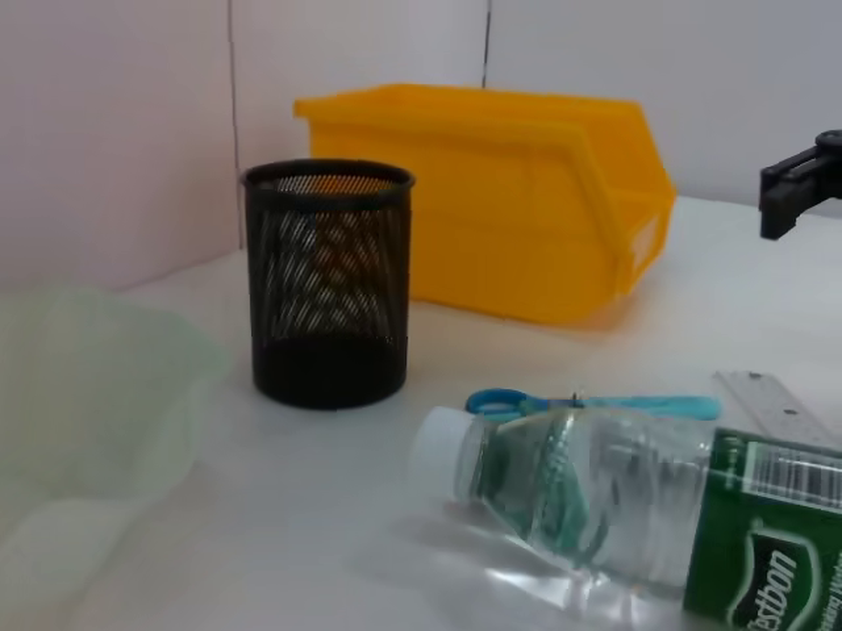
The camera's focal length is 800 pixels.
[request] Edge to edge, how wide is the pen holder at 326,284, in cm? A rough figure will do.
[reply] 8 cm
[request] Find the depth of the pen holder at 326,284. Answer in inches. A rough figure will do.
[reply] 14 in
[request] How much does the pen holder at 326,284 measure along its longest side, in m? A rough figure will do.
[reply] 0.13 m
